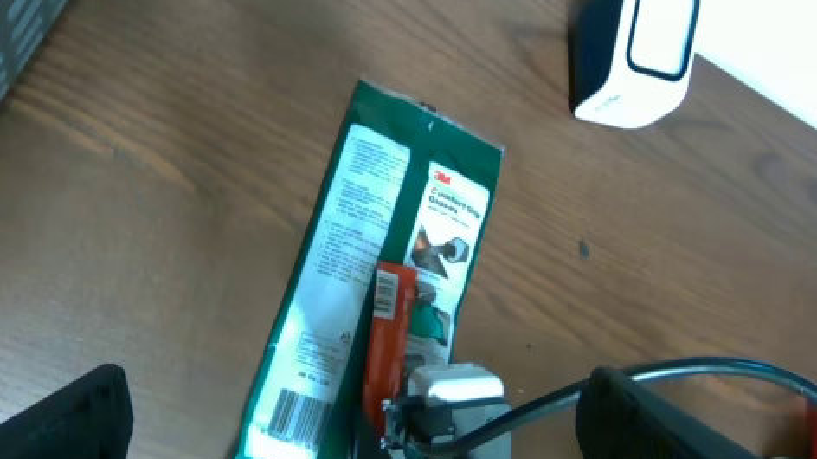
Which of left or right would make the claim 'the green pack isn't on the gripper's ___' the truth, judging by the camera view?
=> left
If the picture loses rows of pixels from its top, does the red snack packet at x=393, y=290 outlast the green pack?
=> yes
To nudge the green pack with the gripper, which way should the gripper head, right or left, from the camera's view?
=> right
